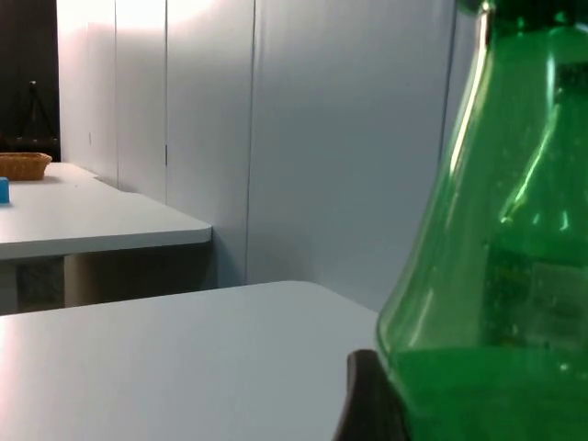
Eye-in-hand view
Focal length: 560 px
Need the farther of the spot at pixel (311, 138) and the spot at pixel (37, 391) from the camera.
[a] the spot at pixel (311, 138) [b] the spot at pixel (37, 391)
a
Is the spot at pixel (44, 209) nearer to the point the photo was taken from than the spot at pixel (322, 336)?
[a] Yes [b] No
b
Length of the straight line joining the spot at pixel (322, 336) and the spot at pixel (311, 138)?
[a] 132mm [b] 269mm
b
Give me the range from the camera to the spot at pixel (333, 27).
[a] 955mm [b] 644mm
b
